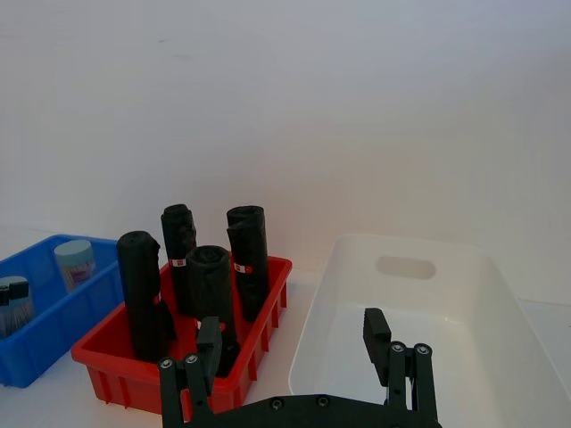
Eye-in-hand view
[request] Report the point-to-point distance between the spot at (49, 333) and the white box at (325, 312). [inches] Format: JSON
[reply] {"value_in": 12.8}
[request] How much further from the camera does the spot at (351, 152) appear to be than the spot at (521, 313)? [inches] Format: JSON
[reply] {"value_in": 7.6}
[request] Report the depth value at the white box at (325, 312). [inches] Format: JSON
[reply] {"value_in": 16.3}
